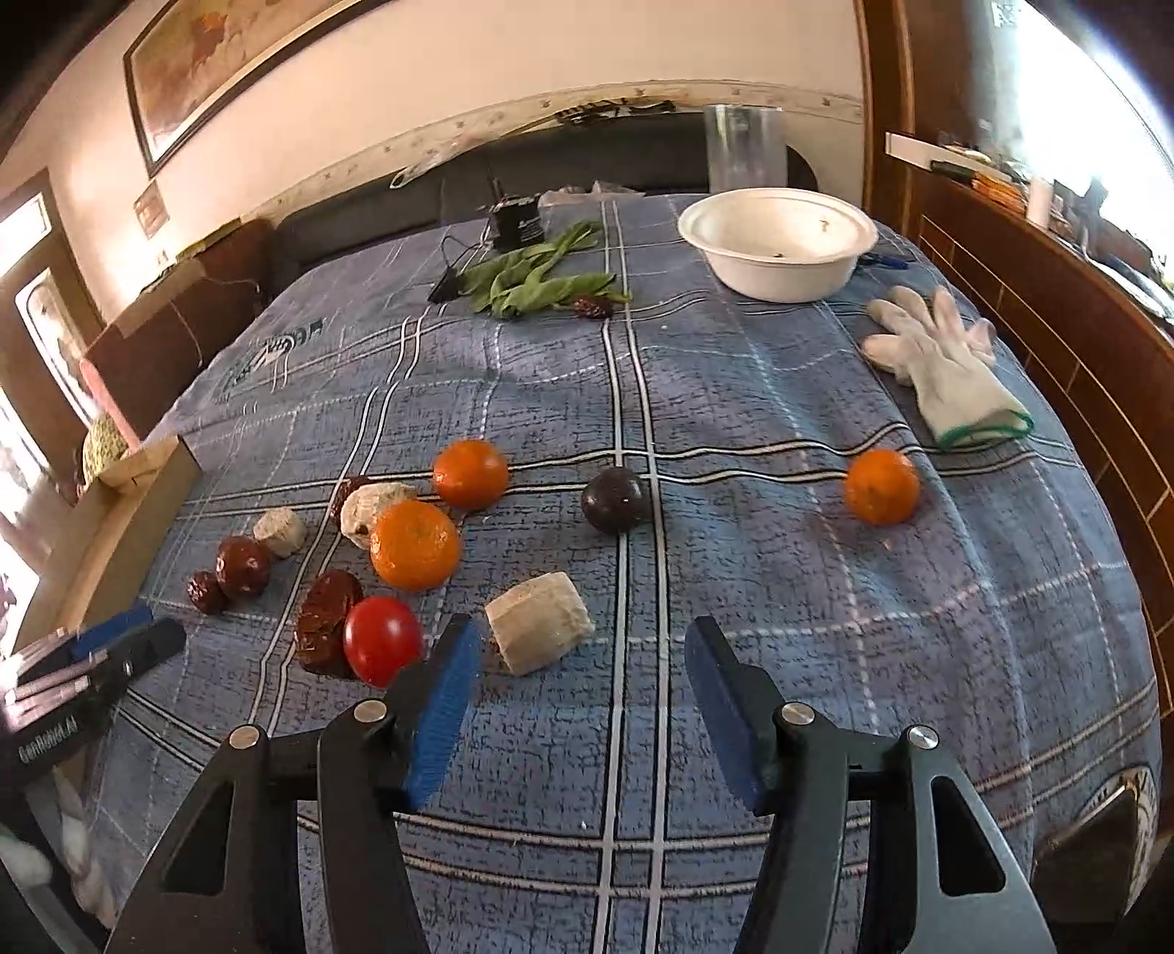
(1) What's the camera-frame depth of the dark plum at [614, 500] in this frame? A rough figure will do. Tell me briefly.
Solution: The depth is 167 millimeters.
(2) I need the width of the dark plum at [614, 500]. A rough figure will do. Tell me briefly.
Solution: My estimate is 26 millimeters.
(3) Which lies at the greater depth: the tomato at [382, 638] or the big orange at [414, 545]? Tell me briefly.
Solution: The big orange lies farther out.
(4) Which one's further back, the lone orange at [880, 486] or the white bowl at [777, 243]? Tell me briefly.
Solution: The white bowl, I'd say.
